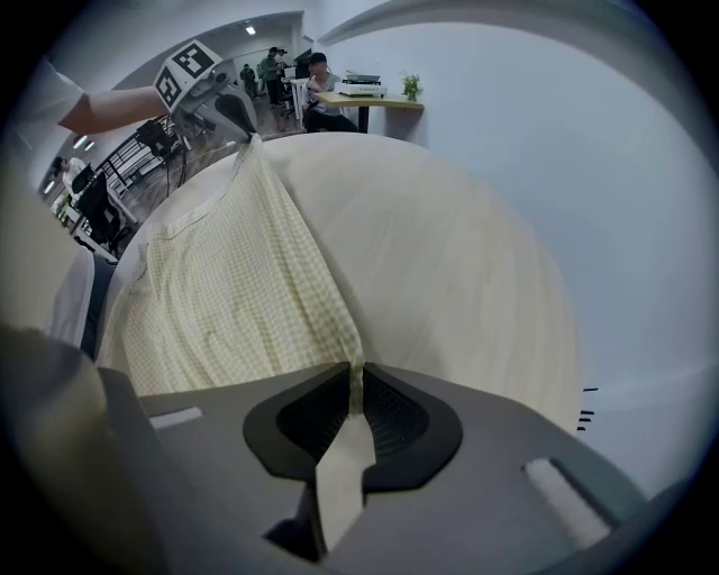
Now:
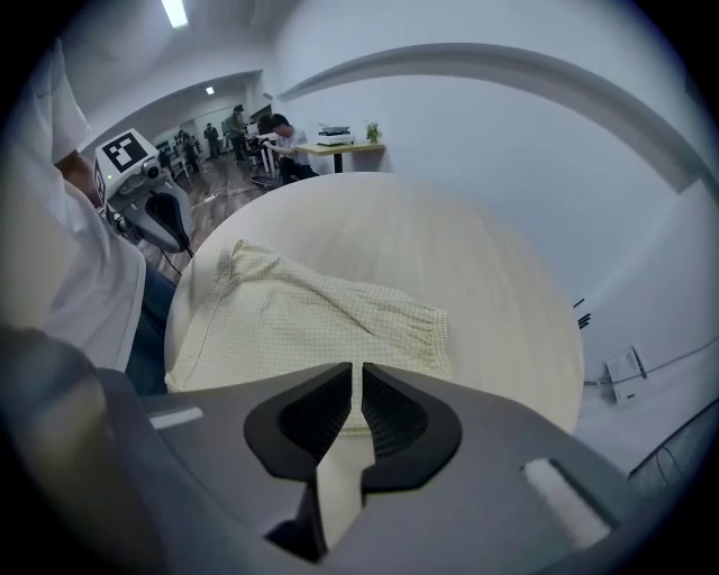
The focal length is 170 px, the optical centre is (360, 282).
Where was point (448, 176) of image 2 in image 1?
[494, 161]
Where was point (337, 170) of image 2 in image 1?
[360, 126]
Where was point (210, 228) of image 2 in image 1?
hidden
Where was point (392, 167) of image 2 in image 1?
[427, 134]
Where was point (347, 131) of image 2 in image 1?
[377, 82]
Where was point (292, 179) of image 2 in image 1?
[318, 130]
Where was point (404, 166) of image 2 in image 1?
[442, 135]
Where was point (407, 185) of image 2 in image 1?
[406, 160]
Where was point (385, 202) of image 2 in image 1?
[339, 187]
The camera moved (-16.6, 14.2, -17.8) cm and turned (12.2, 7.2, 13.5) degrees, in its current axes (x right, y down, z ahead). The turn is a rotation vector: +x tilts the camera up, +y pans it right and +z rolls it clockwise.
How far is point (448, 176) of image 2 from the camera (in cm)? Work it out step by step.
In image 1: (494, 161)
Lens distortion: too large to triangulate
Depth ≈ 92.0 cm
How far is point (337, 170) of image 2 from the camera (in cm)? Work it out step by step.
In image 1: (360, 126)
Lens distortion: too large to triangulate
Depth ≈ 137.3 cm
